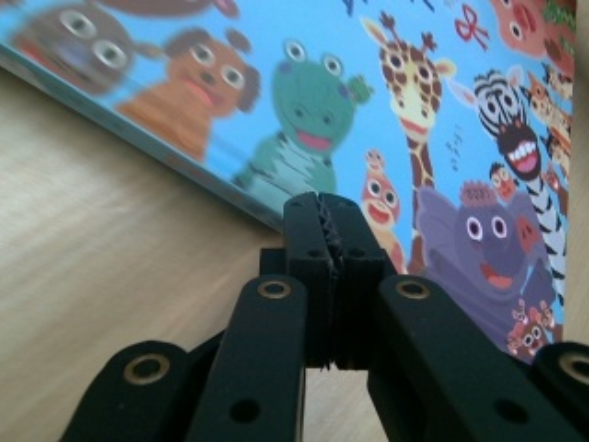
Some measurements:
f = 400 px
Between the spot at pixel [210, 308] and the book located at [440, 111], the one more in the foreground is the spot at pixel [210, 308].
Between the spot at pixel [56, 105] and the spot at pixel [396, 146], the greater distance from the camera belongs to the spot at pixel [396, 146].
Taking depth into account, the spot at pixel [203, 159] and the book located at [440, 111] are 0.103 metres apart.
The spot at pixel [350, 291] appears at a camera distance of 0.079 metres.
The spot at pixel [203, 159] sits 0.112 metres from the camera.
